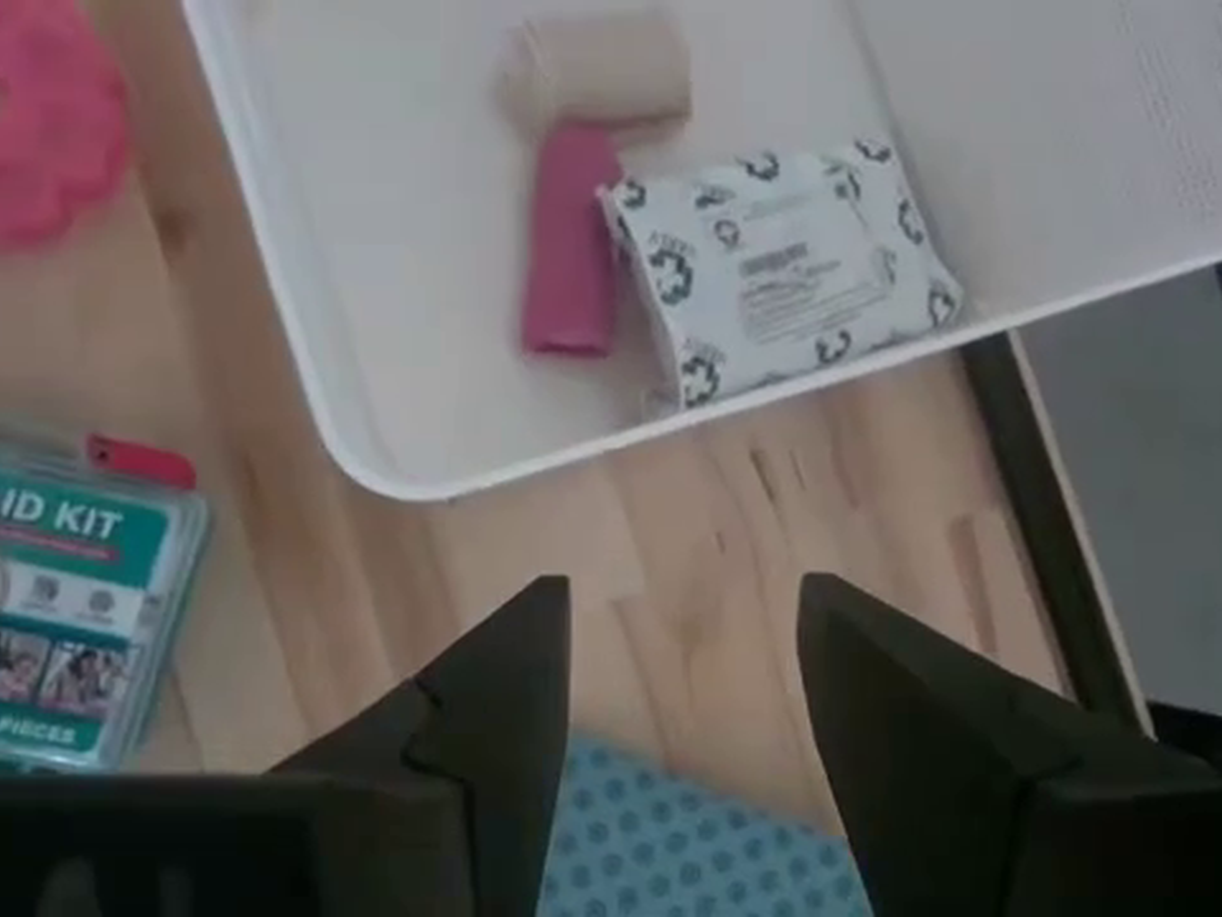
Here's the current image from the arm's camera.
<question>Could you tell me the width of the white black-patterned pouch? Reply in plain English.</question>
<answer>11.2 centimeters, roughly.</answer>
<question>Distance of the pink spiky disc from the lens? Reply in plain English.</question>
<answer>It's about 37.0 centimeters away.</answer>
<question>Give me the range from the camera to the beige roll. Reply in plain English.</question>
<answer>Somewhere near 41.6 centimeters.</answer>
